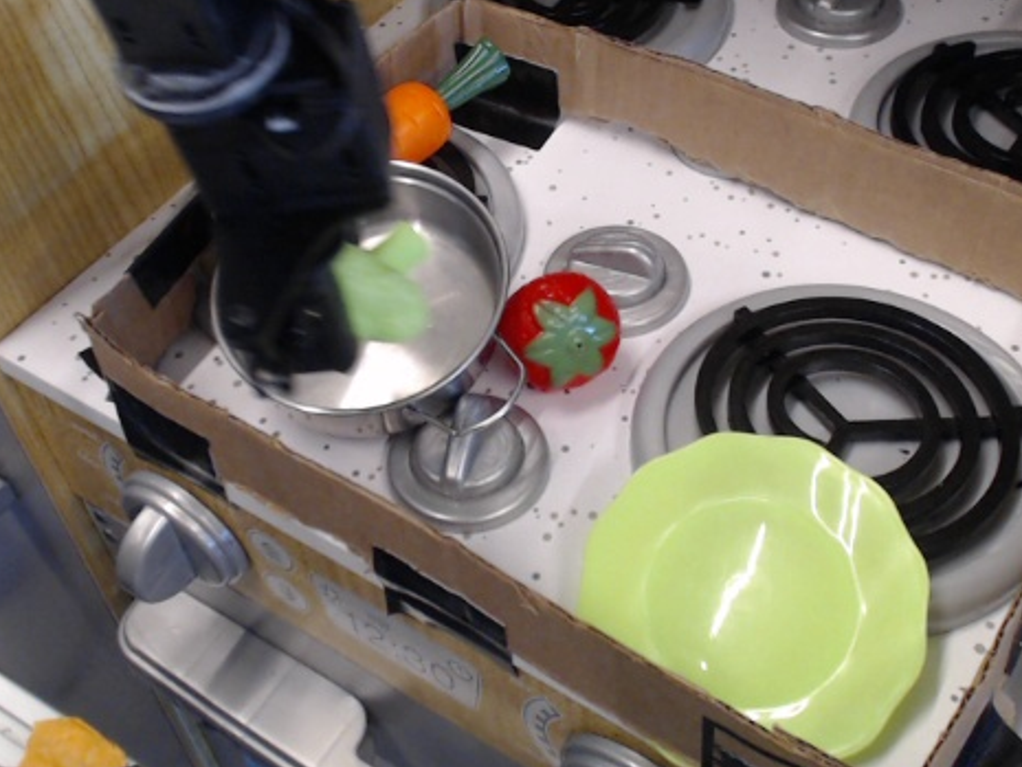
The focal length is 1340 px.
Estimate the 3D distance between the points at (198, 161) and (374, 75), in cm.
4.7
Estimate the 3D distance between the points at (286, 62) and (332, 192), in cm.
4.0
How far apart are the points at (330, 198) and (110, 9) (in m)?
0.072
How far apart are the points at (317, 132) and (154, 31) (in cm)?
4.3
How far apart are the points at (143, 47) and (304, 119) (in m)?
0.038
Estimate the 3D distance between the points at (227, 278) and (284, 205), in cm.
2.4
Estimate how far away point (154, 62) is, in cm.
29.8
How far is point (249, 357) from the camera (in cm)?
33.0
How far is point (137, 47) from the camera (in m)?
0.295
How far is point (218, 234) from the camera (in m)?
0.332
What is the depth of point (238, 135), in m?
0.312
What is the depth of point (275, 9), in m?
0.294
